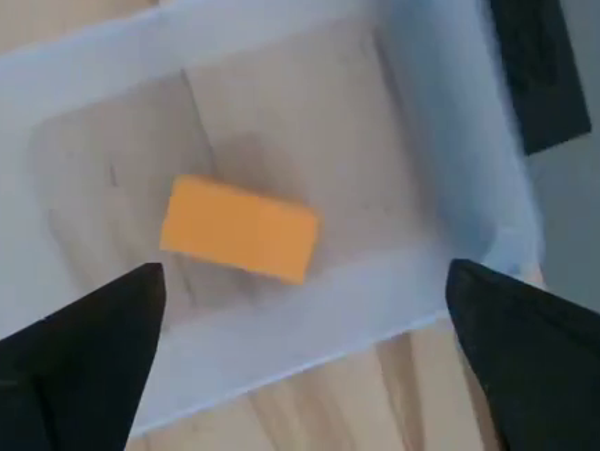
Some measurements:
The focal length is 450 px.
The orange block is at a depth of 0.181 metres.
The real-world width of the orange block is close to 0.031 metres.
Lengthwise, the orange block comes in at around 0.061 metres.
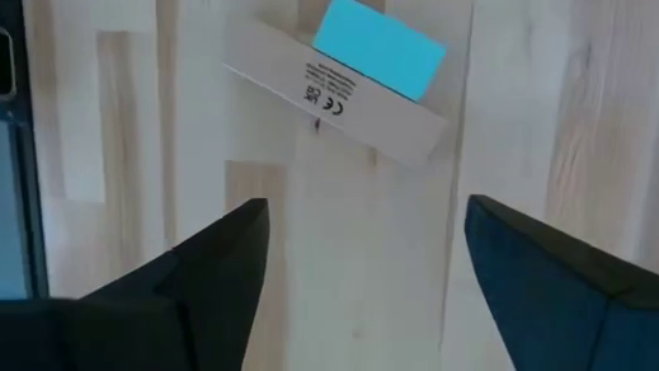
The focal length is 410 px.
The teal block at 379,47 is at a depth of 0.204 metres.
The real-world width of the teal block at 379,47 is close to 0.030 metres.
Lengthwise, the teal block at 379,47 comes in at around 0.062 metres.
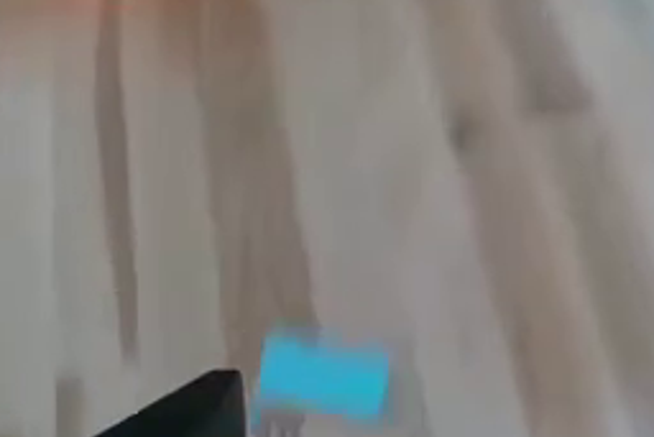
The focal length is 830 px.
The teal block is at a depth of 0.391 metres.
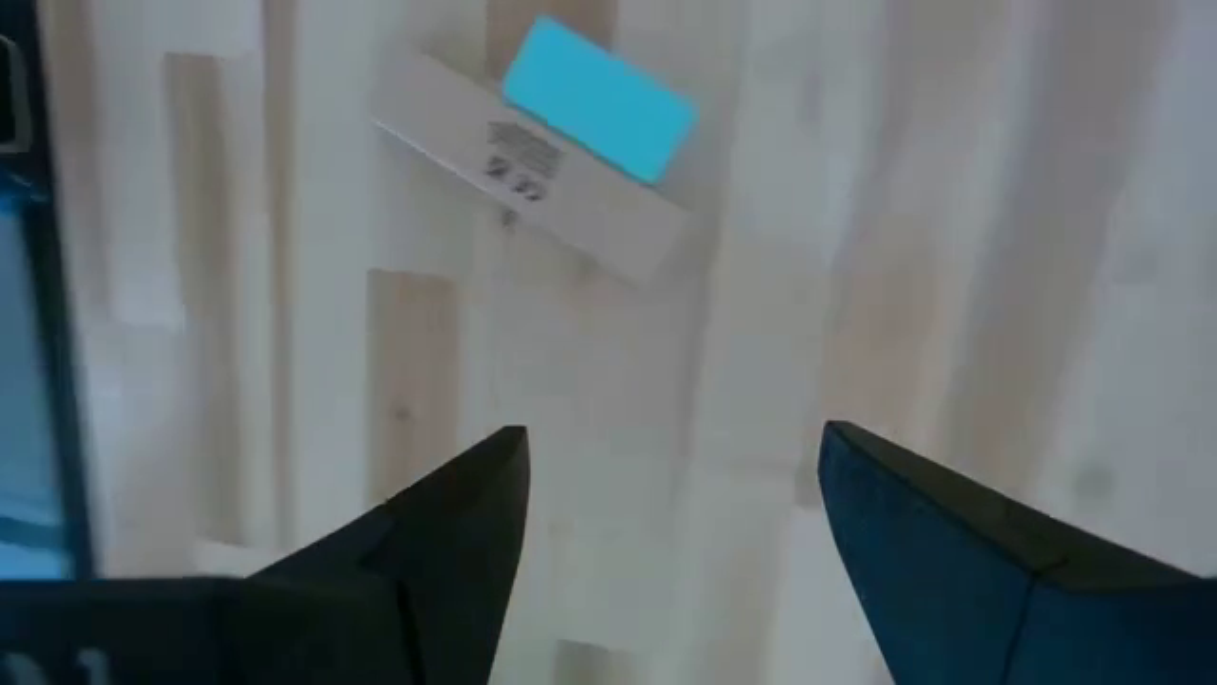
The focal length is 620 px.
The teal block at 599,99 is at a depth of 0.204 metres.
